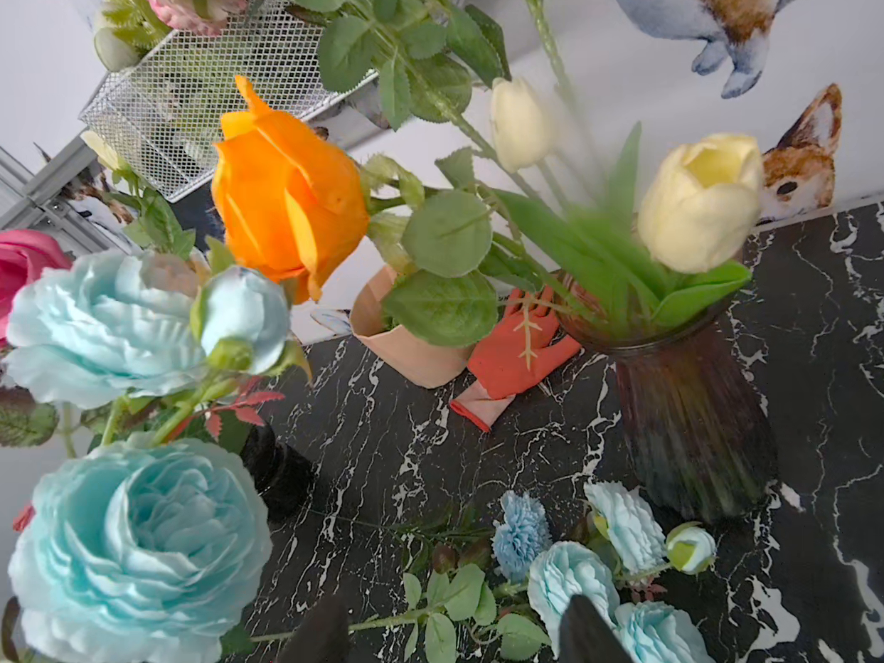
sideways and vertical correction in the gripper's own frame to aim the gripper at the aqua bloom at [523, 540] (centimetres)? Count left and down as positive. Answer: [-5.5, 22.0]
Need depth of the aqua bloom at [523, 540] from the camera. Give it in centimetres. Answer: 39.2
